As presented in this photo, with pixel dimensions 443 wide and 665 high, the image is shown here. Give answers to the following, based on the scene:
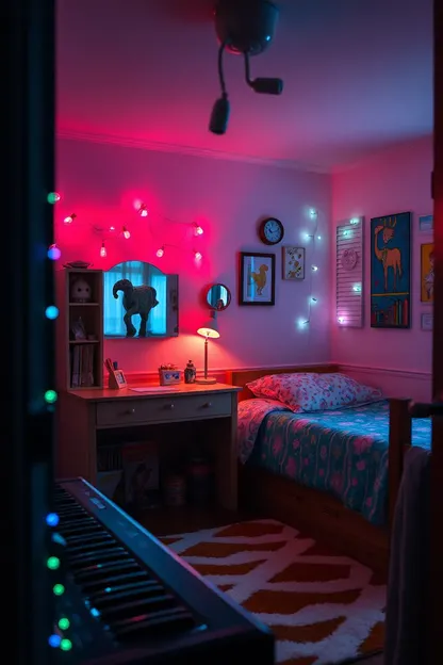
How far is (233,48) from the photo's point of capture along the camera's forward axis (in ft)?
9.00

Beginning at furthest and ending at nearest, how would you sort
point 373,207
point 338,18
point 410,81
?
point 373,207
point 410,81
point 338,18

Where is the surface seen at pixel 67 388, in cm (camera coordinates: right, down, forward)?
(-95, 34, 385)

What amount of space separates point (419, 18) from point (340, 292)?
8.85 feet

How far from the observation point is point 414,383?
4488mm

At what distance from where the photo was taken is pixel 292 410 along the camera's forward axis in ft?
13.3

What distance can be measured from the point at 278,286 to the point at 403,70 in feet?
6.80

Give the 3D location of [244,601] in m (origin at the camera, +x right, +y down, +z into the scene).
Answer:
(0.10, 1.18, 2.76)

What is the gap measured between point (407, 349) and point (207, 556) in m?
2.18

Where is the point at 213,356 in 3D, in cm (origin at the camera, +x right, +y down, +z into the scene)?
(-6, 18, 463)

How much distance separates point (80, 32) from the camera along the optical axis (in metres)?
2.72

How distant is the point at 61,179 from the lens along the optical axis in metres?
4.04

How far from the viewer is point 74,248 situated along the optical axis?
13.4ft

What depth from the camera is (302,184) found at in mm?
5031

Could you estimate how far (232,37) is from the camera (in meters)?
2.63

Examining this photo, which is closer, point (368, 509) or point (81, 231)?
point (368, 509)

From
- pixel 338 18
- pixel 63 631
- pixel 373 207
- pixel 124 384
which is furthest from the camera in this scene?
pixel 373 207

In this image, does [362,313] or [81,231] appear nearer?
[81,231]

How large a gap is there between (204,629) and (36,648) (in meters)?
0.36

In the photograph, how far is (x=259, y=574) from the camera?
305cm

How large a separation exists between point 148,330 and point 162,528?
1.33 metres

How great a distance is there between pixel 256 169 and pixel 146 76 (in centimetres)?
174

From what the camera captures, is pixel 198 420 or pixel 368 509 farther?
pixel 198 420
